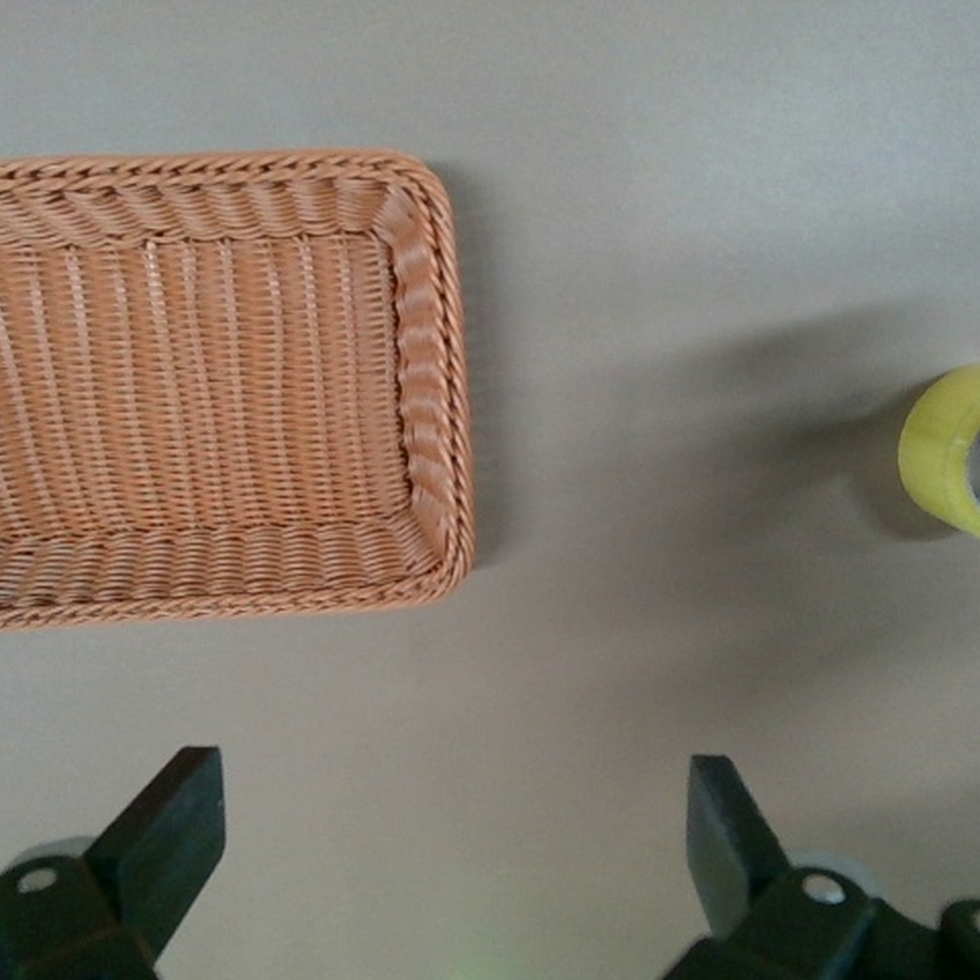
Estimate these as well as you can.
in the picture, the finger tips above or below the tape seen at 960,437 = below
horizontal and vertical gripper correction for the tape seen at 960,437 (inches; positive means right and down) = 11.2, -2.8
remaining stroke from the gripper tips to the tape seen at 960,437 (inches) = 12.6
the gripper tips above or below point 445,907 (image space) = above
